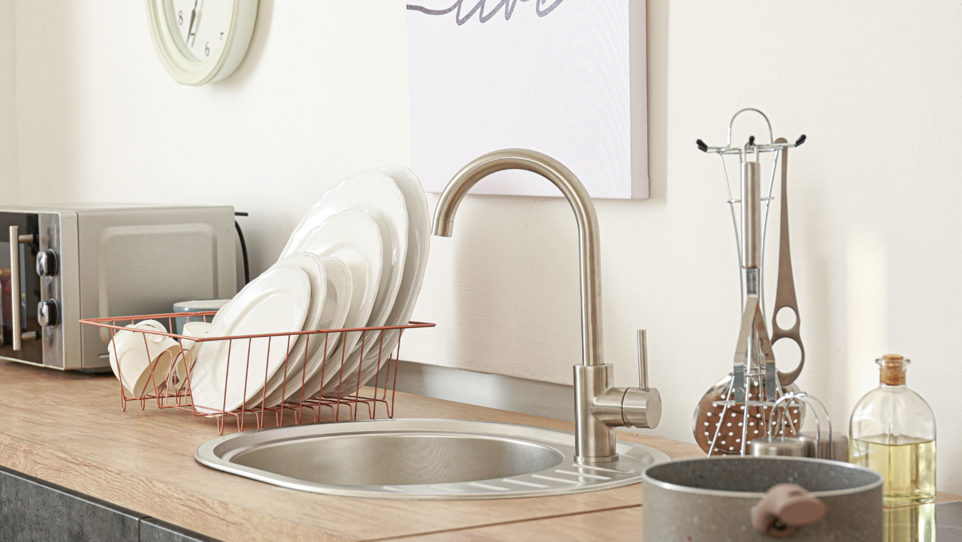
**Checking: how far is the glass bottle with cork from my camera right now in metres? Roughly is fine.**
1.5 meters

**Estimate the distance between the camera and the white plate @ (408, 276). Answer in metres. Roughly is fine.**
2.0 meters

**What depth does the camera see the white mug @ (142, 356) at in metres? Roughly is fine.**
2.1 meters

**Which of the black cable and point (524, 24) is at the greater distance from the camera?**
the black cable

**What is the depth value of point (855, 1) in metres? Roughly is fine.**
1.7 meters

